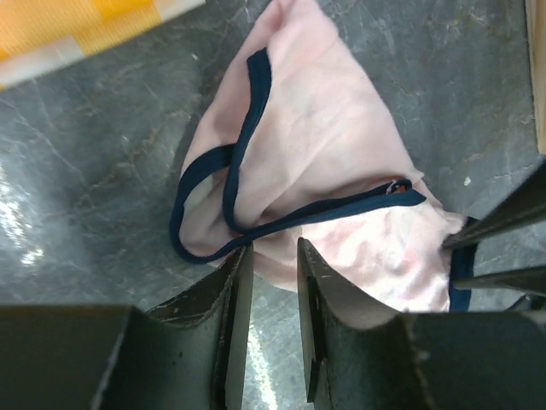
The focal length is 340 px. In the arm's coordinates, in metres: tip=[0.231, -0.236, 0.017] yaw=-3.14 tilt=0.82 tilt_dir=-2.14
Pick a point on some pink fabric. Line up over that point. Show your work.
Pink fabric: pixel (327, 141)
Going straight down, the gripper lands at: (273, 248)
Error right in the image ≈ 0.023 m
Error up in the image ≈ 0.047 m
Image right, in the arm's axes = (cos(yaw), sin(yaw)) = (cos(-3.14), sin(-3.14)) = (-1.000, -0.002)
Image up, in the arm's axes = (-sin(yaw), cos(yaw)) = (0.002, -1.000)
Move = error right × image right + error up × image up = 0.023 × (-1.000, -0.002) + 0.047 × (0.002, -1.000) = (-0.023, -0.047) m
Goal = tip + move = (0.231, -0.236) + (-0.023, -0.047) = (0.208, -0.283) m
Distance to move = √((-0.023)² + (-0.047)²) = 0.052 m
Lined up to begin with (within 0.02 m)? 0.052 ≥ 0.02, so no
